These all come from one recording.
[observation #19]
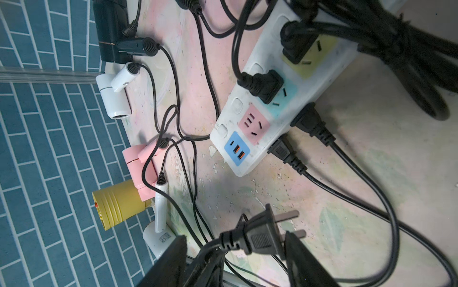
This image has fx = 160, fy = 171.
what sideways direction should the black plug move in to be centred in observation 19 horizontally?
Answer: Left
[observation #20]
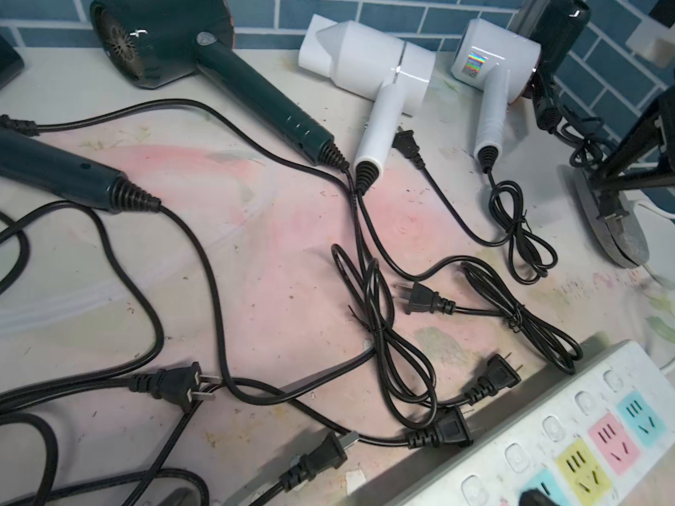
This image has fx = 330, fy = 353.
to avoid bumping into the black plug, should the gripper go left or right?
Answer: Left
